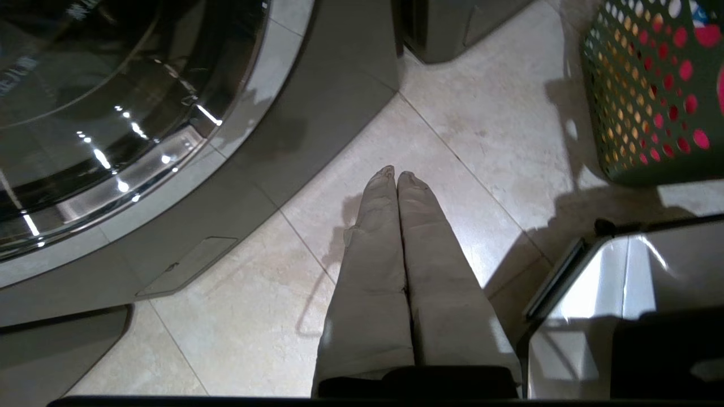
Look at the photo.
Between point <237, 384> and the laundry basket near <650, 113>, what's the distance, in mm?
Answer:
It's about 864 mm.
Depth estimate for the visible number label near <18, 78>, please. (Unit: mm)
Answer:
235 mm from the camera.
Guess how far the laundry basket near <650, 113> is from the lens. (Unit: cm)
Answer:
The laundry basket near <650, 113> sits about 49.4 cm away.
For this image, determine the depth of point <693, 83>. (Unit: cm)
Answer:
Its depth is about 40.7 cm.
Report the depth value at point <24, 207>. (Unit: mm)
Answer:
319 mm, roughly.
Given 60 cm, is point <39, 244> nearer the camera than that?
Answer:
Yep
